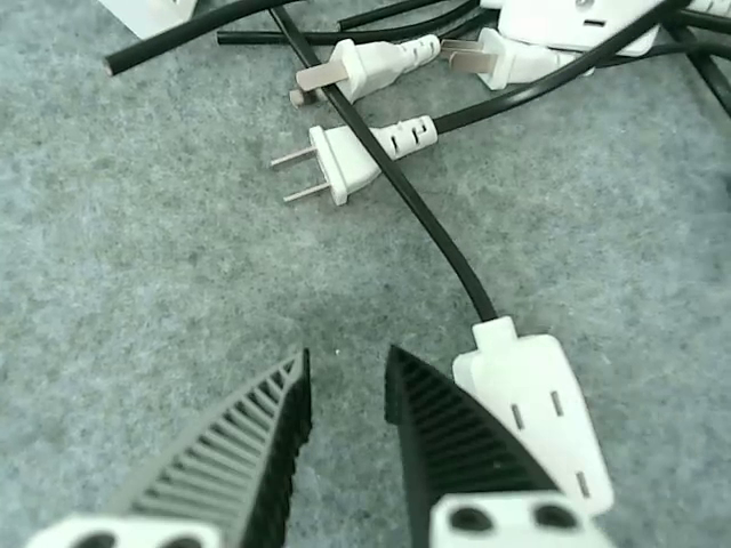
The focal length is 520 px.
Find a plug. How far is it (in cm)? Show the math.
Position in the image: (361, 69)
Edges: (363, 45), (366, 95)
Size in the image = √((366 - 363)² + (95 - 45)²) = 50 px
True size ≈ 1.5 cm
Distance = focal length × true size / size in the image = 520 × 1.5 / 50 = 15.6 cm
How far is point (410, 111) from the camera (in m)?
0.168
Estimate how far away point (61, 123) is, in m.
0.157
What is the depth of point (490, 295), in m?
0.162
